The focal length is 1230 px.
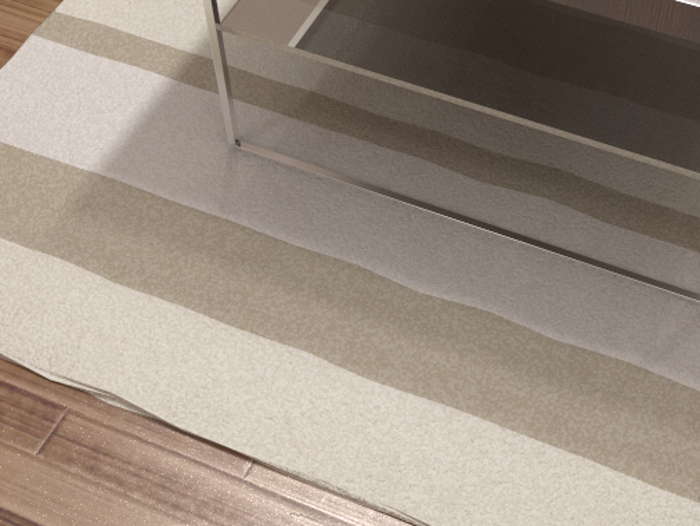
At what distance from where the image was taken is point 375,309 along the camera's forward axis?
6.19 feet

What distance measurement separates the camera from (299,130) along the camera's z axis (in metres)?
2.12

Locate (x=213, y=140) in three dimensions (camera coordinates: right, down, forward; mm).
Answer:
(-231, -208, 2114)

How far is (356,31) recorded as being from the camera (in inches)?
74.1

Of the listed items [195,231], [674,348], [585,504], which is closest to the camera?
[585,504]

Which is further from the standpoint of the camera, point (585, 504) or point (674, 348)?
point (674, 348)

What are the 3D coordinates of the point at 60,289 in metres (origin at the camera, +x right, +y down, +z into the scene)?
(-0.45, 0.04, 1.93)

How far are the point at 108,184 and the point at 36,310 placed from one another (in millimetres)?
266

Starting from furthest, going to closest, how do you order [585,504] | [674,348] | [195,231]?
[195,231]
[674,348]
[585,504]

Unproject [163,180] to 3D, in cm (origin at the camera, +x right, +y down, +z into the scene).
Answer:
(-31, -14, 206)

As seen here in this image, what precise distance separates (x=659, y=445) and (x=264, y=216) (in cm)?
73

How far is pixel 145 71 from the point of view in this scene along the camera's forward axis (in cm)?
223

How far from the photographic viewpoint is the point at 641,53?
183cm

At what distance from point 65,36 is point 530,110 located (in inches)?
37.9

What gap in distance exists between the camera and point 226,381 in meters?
1.81

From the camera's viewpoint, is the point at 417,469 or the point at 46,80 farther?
the point at 46,80

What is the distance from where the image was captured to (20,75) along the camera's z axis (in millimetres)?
2232

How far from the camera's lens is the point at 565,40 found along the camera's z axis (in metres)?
1.85

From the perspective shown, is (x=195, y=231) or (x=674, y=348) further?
(x=195, y=231)

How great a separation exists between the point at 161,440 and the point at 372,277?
41cm

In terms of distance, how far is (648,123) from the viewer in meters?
1.74

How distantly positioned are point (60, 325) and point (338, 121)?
0.59 metres

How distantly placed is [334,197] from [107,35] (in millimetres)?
579
